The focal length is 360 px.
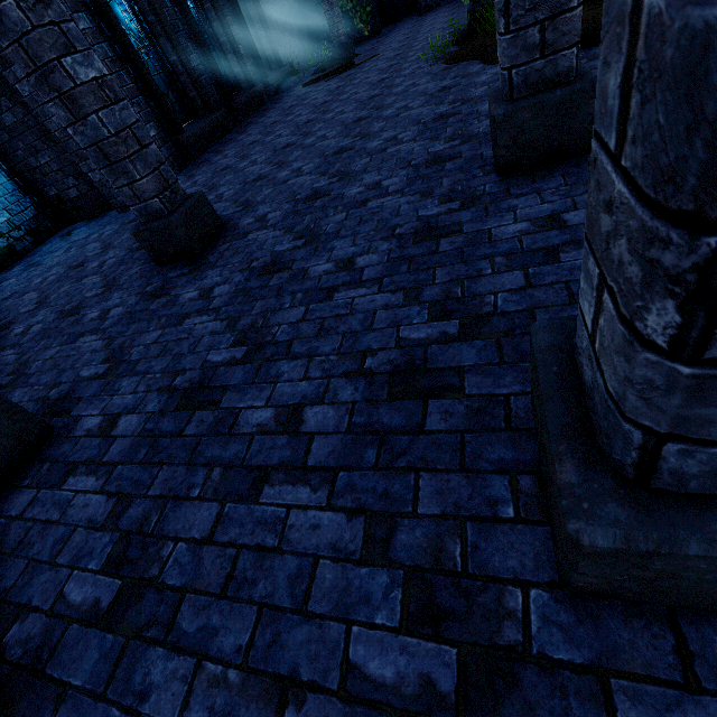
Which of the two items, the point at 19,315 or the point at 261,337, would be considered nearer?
the point at 261,337

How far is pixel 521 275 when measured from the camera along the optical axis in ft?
7.05

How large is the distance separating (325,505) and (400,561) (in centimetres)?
40

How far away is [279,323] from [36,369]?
2877 mm

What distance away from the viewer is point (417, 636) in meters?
1.15

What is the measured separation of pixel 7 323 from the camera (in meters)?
5.12

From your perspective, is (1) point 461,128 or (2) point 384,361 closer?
(2) point 384,361

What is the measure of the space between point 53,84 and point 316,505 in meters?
4.35

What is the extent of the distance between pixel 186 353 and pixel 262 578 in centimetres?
195

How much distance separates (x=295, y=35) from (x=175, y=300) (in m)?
18.2

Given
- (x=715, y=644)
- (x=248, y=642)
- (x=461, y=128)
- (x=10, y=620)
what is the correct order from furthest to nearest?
(x=461, y=128) > (x=10, y=620) > (x=248, y=642) > (x=715, y=644)

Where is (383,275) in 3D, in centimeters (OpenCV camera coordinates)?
(19, -62, 266)

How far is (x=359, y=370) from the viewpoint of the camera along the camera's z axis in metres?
2.06

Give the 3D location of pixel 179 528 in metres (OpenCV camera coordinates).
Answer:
(-0.87, 0.82, 1.74)

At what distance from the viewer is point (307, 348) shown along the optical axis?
2.36 metres

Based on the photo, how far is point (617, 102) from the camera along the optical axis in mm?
519

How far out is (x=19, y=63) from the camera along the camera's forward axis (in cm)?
315

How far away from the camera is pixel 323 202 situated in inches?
163

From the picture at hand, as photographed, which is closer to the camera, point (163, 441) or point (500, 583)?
point (500, 583)

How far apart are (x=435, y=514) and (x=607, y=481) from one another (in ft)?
2.34

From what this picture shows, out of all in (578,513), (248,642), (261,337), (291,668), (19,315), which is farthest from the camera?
(19,315)

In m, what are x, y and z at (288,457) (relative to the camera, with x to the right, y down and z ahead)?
(-0.35, 0.50, 1.81)

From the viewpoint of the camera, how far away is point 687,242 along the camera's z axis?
1.38ft
